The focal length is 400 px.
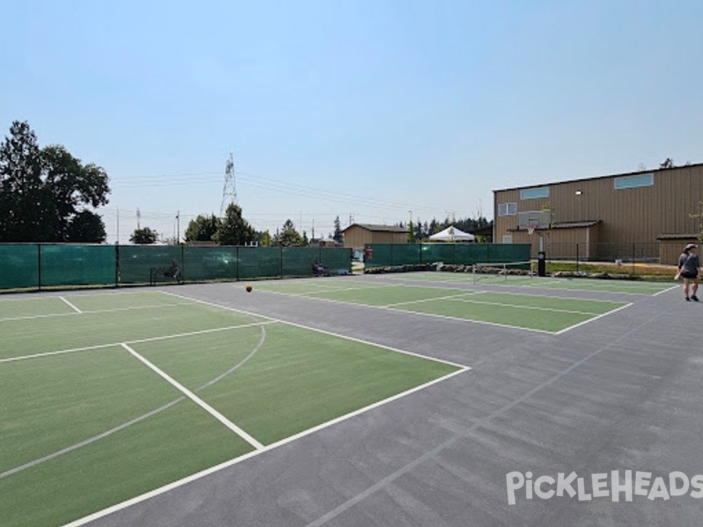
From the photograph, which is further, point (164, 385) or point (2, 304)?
point (2, 304)

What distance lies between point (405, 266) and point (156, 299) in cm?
2249

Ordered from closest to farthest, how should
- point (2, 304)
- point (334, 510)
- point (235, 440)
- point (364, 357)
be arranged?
point (334, 510), point (235, 440), point (364, 357), point (2, 304)

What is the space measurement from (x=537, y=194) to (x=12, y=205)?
6474 cm

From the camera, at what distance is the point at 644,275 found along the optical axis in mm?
26149

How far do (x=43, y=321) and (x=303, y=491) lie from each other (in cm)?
1116

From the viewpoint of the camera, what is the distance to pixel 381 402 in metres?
4.97

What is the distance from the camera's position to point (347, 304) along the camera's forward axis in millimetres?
14100

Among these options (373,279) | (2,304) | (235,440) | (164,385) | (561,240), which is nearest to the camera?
(235,440)

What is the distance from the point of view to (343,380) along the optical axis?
5838 millimetres

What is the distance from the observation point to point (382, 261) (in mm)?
34818

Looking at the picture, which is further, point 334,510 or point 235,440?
point 235,440

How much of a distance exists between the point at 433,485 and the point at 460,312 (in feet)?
30.7

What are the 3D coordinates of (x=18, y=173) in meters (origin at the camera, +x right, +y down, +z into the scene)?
(-44.58, -12.03, 52.97)

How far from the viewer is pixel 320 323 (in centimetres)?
1037

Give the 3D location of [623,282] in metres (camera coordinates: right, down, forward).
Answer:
(15.56, 1.12, 23.06)

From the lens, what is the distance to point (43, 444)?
3835mm

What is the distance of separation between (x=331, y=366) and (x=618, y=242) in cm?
4365

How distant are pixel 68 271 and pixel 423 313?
18954 millimetres

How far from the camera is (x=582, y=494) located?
10.3 ft

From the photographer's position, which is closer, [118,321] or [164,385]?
[164,385]

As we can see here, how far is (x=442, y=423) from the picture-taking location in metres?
4.38

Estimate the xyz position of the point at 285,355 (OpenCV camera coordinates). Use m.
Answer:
(-1.20, 1.67, 7.25)
